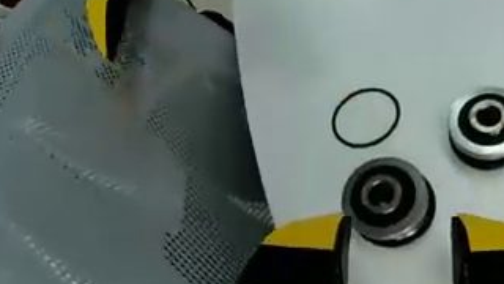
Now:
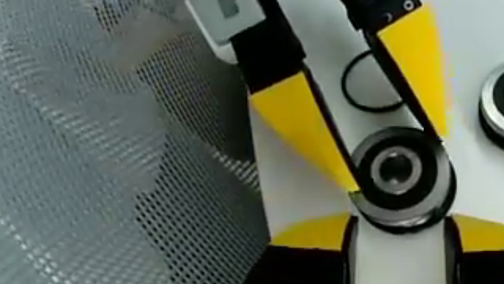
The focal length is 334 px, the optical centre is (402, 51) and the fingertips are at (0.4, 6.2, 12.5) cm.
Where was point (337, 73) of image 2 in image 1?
[328, 115]
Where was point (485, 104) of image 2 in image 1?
[453, 131]
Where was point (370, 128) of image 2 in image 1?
[358, 161]
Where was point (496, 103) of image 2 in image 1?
[462, 129]
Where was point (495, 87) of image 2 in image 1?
[459, 115]
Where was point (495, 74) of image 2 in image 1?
[460, 103]
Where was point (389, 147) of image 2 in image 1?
[374, 175]
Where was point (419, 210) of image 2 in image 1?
[405, 224]
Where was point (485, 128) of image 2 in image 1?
[455, 150]
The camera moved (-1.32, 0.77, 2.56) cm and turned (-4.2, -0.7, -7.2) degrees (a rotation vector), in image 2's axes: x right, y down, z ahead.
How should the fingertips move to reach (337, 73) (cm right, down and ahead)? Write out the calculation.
Same point in image 1: (328, 115)
Lens distortion: too large to triangulate
Depth ~ 18.6 cm
Right of the camera = (x - centre x) * depth / focal length = (337 - 402) * 18.6 / 334 = -3.6 cm
Down from the camera = (y - centre y) * depth / focal length = (73 - 51) * 18.6 / 334 = 1.2 cm
Offset = (right, down, depth) - fingertips = (-3.6, 1.2, 18.6) - (0.4, 6.2, 12.5) = (-4.0, -5.0, 6.1) cm
Is that point where the fingertips would close? no
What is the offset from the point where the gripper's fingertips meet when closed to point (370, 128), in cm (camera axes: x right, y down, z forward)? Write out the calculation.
Same point in image 1: (358, 161)
Lens distortion: too large to triangulate
Depth ~ 15.9 cm
Right of the camera = (x - centre x) * depth / focal length = (370 - 402) * 15.9 / 334 = -1.5 cm
Down from the camera = (y - centre y) * depth / focal length = (128 - 51) * 15.9 / 334 = 3.7 cm
Offset = (right, down, depth) - fingertips = (-1.5, 3.7, 15.9) - (0.4, 6.2, 12.5) = (-1.9, -2.5, 3.4) cm
Is that point where the fingertips would close? no
